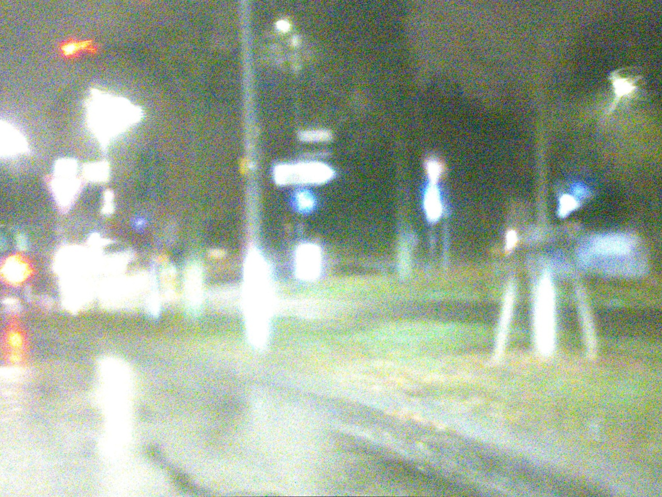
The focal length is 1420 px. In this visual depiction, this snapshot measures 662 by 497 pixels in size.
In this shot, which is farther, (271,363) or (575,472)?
(271,363)

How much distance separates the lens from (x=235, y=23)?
20.2m

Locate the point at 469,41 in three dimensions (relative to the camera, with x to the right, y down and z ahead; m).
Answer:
(1.42, -2.10, 14.53)

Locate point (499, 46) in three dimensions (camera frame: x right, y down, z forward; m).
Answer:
(1.71, -2.04, 14.42)

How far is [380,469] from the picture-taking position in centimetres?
943

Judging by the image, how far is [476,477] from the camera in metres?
8.87

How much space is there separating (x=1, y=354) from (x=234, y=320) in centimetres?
1059

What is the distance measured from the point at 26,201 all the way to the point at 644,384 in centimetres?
1696

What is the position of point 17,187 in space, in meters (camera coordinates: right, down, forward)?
(-6.05, -1.17, 27.29)

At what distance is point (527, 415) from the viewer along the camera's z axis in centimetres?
1098

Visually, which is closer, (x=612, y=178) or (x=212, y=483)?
(x=212, y=483)

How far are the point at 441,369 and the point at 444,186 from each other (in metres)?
32.5

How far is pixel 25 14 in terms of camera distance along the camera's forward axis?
76.7 feet

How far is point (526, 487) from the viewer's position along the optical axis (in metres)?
8.48

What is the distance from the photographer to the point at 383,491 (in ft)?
27.7

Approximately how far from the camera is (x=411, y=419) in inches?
450

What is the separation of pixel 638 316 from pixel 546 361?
24.9ft

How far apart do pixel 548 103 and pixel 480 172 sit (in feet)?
107

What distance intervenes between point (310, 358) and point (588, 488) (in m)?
7.91

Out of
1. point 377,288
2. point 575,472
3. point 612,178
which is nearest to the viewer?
point 575,472

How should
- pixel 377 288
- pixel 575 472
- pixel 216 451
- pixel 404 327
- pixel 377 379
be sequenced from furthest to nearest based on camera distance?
pixel 377 288
pixel 404 327
pixel 377 379
pixel 216 451
pixel 575 472

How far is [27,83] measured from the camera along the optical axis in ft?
88.9

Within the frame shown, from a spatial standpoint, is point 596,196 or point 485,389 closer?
point 485,389
